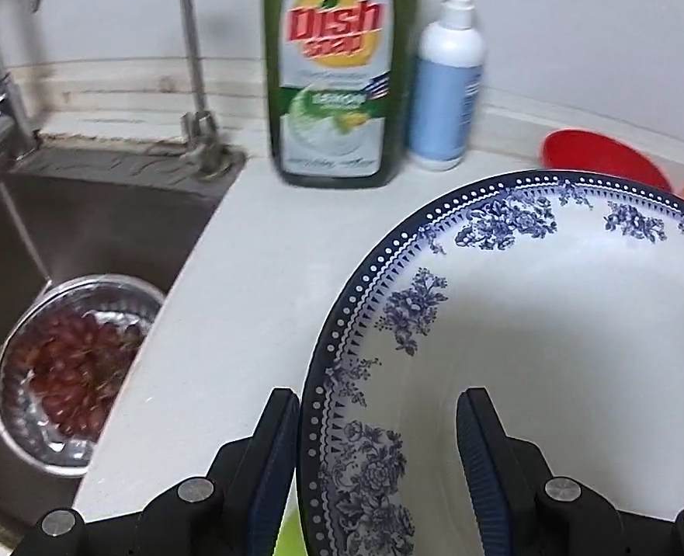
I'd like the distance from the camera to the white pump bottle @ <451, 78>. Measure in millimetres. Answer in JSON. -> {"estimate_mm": 341}
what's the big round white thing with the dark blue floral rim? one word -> plate
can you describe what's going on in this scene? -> a black two-fingered gripper is at the edge of a large plate above a white kitchen counter. two bottles and a red object sit toward the back by the wall. on the left, water is running into a metal bowl of reddish fruit in the sink.
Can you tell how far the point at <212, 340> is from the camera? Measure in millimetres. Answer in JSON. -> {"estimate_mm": 293}
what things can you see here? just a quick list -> plate, two bottles, sink, faucet, bowl of grapes, red object, gripper
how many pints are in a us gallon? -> 8 pints
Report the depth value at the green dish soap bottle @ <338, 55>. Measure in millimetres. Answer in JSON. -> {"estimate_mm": 298}
